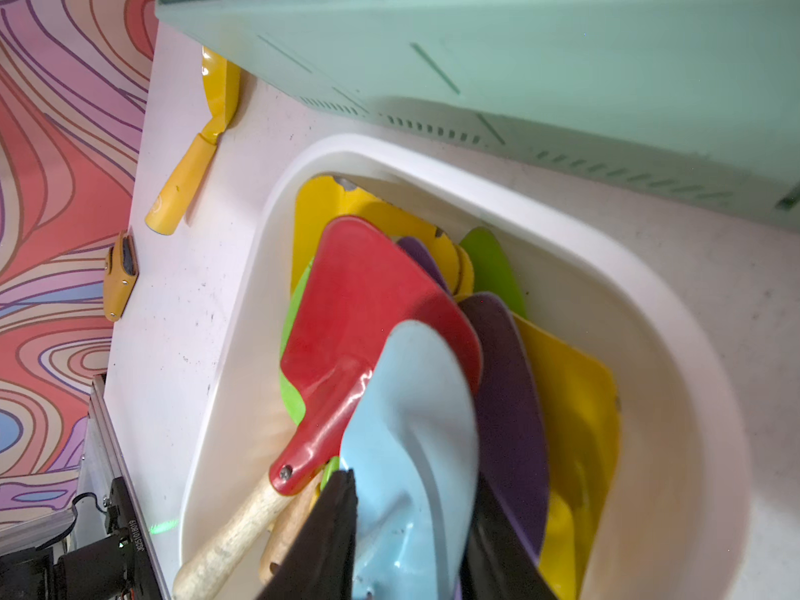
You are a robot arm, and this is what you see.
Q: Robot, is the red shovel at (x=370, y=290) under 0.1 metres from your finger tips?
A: Yes
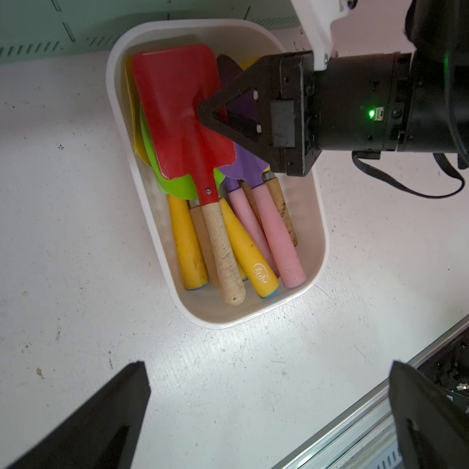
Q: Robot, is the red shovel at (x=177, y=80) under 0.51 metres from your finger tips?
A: Yes
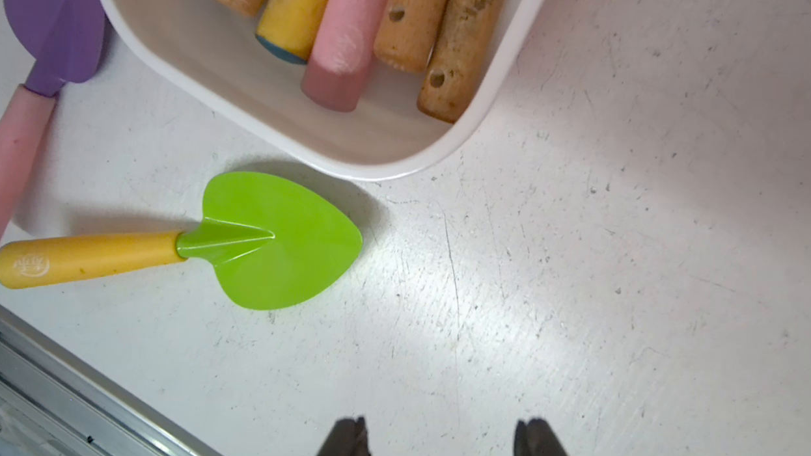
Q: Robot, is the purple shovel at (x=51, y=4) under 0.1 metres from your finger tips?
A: No
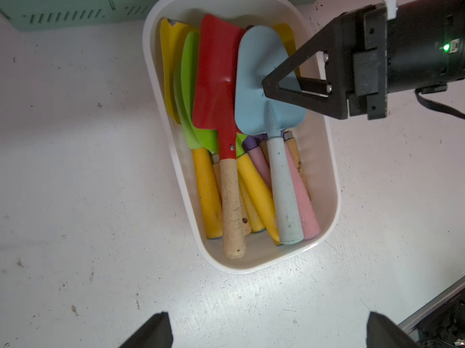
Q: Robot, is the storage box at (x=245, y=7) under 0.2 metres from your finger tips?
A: No
